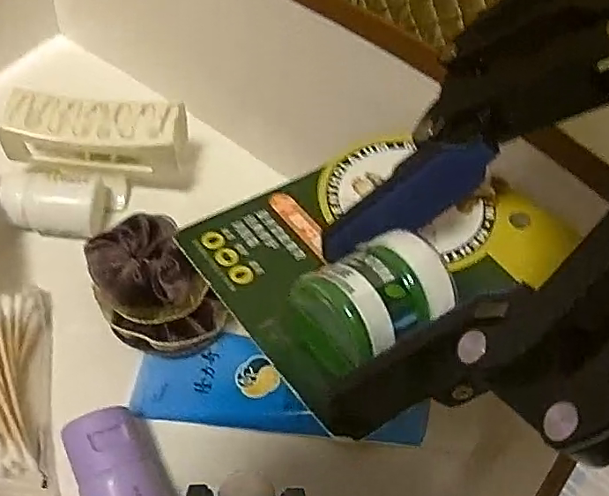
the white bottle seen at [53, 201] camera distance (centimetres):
27.0
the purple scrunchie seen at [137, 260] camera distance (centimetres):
24.8
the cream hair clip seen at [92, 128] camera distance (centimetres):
27.2
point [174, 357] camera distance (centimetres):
25.5
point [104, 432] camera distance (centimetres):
21.5
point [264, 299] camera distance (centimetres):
18.6
